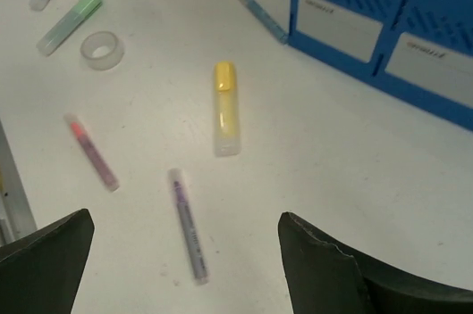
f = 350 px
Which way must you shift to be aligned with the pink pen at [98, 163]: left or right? Left!
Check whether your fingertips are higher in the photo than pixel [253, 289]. Yes.
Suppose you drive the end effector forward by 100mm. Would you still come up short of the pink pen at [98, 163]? Yes
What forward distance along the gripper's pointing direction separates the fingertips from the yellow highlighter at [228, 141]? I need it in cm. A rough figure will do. Estimated 18cm.
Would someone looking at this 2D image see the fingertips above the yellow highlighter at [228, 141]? No.
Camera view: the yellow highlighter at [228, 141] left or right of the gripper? Confirmed: right.
